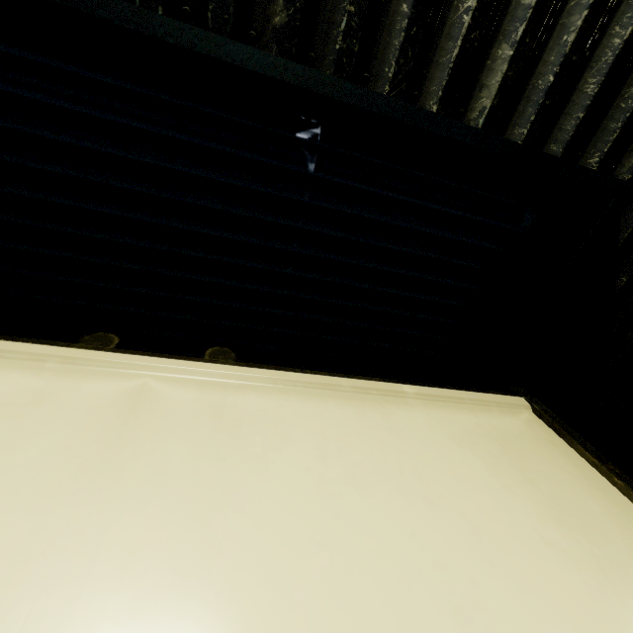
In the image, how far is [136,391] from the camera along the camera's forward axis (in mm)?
784

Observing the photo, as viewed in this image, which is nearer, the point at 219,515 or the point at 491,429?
the point at 219,515

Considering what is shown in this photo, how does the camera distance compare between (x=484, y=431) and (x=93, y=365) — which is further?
(x=484, y=431)

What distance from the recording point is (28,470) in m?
0.55

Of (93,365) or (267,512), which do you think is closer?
(267,512)

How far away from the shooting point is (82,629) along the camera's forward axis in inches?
15.6

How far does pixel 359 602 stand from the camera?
1.63ft

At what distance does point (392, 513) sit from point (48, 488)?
63 cm

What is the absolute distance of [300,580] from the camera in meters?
0.50

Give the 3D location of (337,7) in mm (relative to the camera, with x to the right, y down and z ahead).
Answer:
(55, -801, 820)

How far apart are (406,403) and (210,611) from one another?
741 mm

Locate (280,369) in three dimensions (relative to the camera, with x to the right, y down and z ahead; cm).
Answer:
(-11, 17, 100)

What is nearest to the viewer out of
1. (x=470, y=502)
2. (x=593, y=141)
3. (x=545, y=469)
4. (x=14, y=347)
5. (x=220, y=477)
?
(x=220, y=477)

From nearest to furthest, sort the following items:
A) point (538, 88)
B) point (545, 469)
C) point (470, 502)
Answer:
point (470, 502) < point (545, 469) < point (538, 88)

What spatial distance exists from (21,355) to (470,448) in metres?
1.20

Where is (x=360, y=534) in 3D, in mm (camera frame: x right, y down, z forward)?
(83, 409, 594)

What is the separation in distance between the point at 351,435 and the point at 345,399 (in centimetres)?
15

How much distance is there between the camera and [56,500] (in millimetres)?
521

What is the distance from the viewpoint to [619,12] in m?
0.91

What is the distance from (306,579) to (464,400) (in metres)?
0.81

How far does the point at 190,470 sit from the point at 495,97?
4.31 ft

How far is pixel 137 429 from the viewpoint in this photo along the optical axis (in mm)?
684

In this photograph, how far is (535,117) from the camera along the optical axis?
1.02 metres
